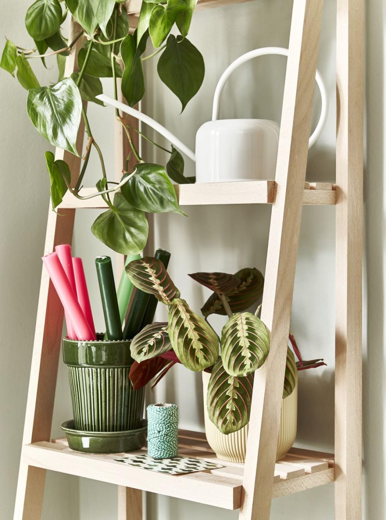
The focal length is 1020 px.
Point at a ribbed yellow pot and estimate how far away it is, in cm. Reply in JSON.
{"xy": [239, 438], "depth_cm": 146.9}
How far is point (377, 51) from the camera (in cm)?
153.0
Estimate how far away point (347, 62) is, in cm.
148.1
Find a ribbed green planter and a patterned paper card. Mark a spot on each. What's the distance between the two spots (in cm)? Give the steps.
Ribbed green planter: at (102, 385), depth ≈ 153.8 cm
Patterned paper card: at (168, 464), depth ≈ 144.6 cm
Difference across the image ≈ 14.3 cm
Depth difference = 153.8 - 144.6 = 9.2 cm
Total distance = sqrt(difference across the image^2 + depth difference^2) = sqrt(14.3^2 + 9.2^2) = 17.0 cm
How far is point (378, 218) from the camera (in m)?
1.529
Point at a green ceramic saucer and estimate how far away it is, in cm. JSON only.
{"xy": [105, 440], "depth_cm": 152.8}
